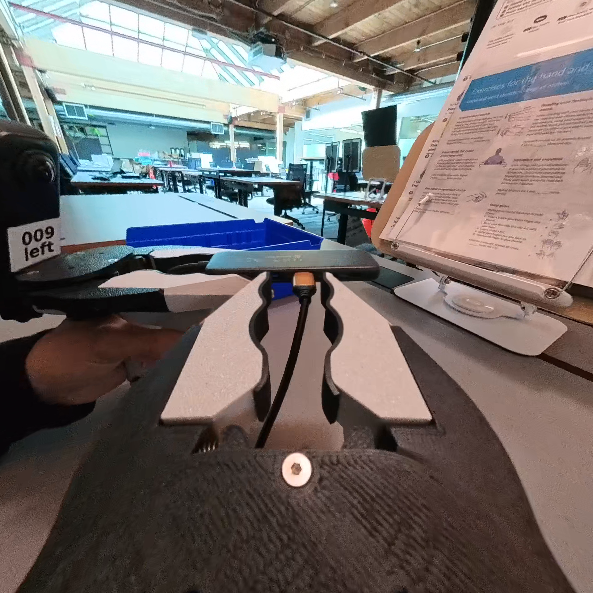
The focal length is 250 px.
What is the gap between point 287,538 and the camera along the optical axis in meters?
0.04

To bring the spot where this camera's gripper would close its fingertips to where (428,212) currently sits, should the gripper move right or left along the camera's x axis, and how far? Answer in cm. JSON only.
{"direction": "right", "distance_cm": 20.4}

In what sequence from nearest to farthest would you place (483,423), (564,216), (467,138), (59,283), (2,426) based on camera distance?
(483,423) → (59,283) → (2,426) → (564,216) → (467,138)

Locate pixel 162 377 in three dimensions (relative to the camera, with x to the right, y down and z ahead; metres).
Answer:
(-0.039, 0.024, 0.073)

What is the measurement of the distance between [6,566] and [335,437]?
216mm

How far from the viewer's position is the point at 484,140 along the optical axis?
35.0 cm

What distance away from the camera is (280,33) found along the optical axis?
4.68m

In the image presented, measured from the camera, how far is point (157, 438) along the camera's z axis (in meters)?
0.06

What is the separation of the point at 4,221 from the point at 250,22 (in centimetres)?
649.0

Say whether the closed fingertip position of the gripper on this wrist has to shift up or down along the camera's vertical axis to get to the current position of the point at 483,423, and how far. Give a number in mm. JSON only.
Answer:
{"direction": "down", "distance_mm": 46}

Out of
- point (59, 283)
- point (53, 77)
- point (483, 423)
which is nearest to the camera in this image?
point (483, 423)

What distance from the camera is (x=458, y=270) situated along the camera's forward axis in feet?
1.08

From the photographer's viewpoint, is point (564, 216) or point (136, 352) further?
point (564, 216)

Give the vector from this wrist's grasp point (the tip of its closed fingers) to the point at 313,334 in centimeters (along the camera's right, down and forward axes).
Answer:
(2.5, 6.9, 20.1)

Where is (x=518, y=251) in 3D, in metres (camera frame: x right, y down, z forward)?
(0.262, -0.053, 0.293)

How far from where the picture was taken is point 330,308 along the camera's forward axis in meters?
0.10

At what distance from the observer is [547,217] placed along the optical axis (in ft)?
0.94

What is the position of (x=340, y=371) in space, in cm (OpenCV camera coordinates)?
(1.3, 2.3, 7.5)

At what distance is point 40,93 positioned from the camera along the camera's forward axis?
14.910 ft

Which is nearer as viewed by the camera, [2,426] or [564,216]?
[2,426]

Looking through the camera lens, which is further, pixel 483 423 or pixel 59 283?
pixel 59 283

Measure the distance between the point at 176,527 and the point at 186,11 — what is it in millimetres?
6231

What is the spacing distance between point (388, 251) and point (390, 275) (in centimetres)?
16.8

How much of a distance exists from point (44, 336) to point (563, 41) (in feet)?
2.10

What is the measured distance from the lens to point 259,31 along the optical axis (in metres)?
4.26

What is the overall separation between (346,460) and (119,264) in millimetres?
194

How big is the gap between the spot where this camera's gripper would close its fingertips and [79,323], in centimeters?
15.2
